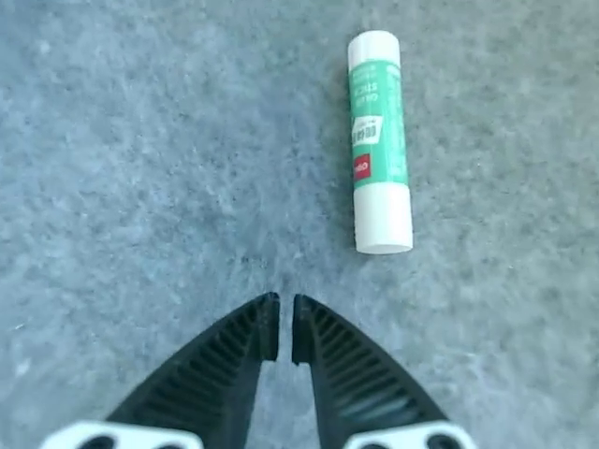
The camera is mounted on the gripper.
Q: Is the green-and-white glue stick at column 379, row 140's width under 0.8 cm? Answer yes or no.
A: no
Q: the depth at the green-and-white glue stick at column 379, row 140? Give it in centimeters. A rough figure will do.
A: 15 cm
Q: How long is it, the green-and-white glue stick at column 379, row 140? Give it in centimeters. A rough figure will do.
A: 9 cm
